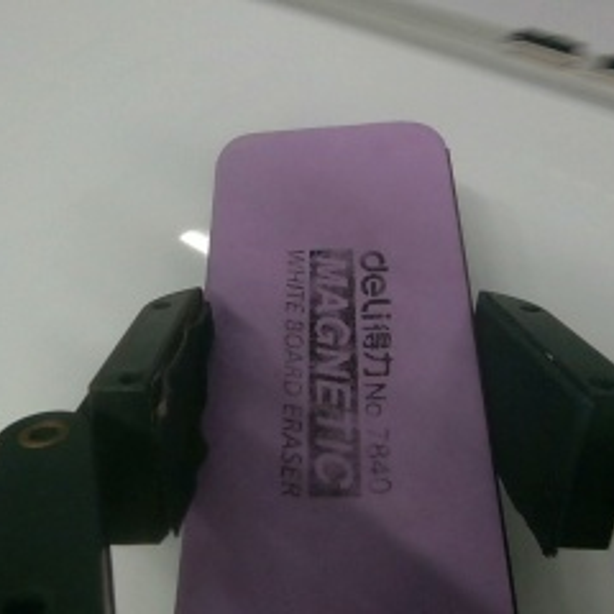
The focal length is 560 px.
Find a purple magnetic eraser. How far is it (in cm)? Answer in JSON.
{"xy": [346, 523], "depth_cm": 7.8}
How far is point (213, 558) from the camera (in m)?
0.079
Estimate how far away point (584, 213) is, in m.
0.139
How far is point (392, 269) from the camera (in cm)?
9.2
